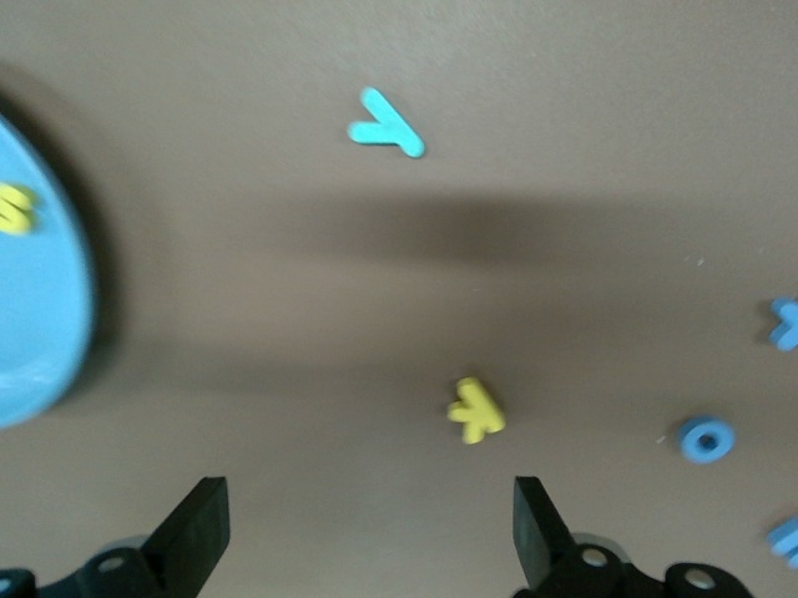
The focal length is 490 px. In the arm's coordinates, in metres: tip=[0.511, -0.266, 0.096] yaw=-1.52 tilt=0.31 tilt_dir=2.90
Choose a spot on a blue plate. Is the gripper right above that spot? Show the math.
Blue plate: pixel (45, 264)
Going straight down, the gripper lands at: (400, 349)
Offset right in the picture ≈ -0.181 m
Offset up in the picture ≈ 0.049 m
Picture right, in the arm's axes = (cos(yaw), sin(yaw)) = (cos(-1.52), sin(-1.52)) = (0.051, -0.999)
Picture up, in the arm's axes = (-sin(yaw), cos(yaw)) = (0.999, 0.051)
Move = offset right × picture right + offset up × picture up = -0.181 × (0.051, -0.999) + 0.049 × (0.999, 0.051) = (0.040, 0.183) m
Goal = tip + move = (0.511, -0.266) + (0.040, 0.183) = (0.551, -0.083) m
Length of the move = √(0.040² + 0.183²) = 0.187 m
Lined up (within 0.02 m)? 0.187 ≥ 0.02, so no
